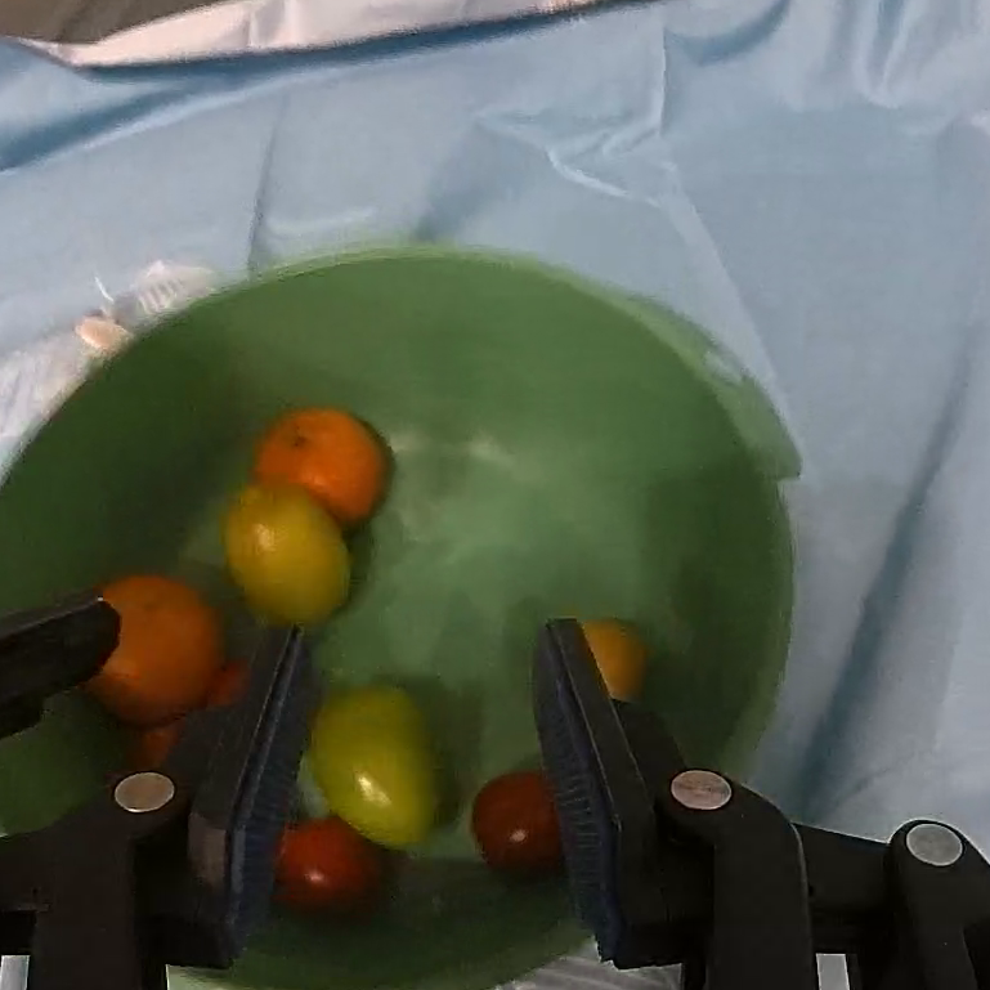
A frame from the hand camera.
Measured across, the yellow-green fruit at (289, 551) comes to 4.7 centimetres.
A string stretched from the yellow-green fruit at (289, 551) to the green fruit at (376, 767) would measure 7.3 centimetres.
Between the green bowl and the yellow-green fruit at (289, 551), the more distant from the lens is the yellow-green fruit.
